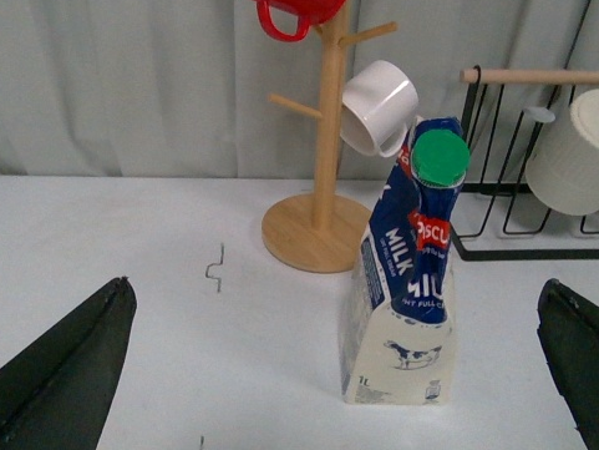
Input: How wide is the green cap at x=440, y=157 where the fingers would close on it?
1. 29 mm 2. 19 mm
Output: 1
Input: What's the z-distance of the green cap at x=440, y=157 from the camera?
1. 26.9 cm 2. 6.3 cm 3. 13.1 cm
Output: 1
